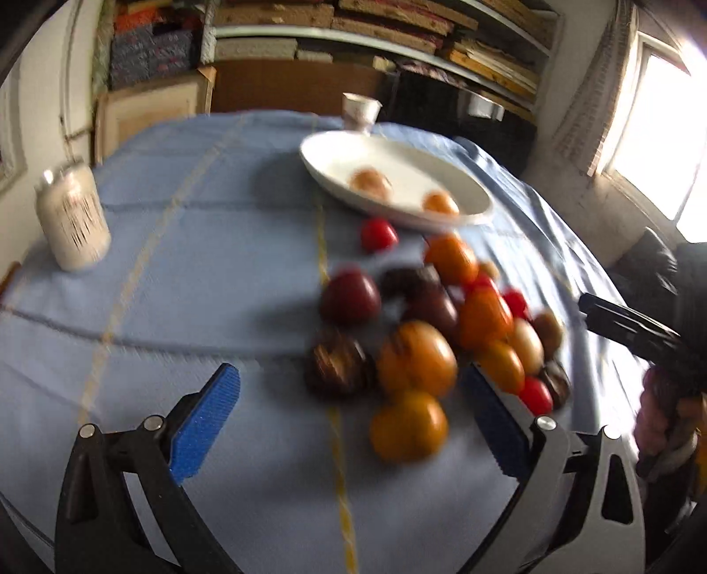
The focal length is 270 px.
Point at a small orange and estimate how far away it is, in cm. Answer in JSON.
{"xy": [453, 258], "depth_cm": 19.8}
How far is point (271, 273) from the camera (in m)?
0.20
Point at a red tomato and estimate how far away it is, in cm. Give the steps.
Pixel: (379, 236)
Edge pixels: (360, 238), (394, 230)
Apparent size = √((394 - 360)² + (238 - 230)²) = 35 px
Real size ≈ 3.0 cm
Depth = focal length · real size / apparent size = 270 · 3.0 / 35 = 23.1 cm
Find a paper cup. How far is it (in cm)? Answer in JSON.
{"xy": [359, 114], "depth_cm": 44.9}
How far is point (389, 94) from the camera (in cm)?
106.7
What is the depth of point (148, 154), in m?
0.31
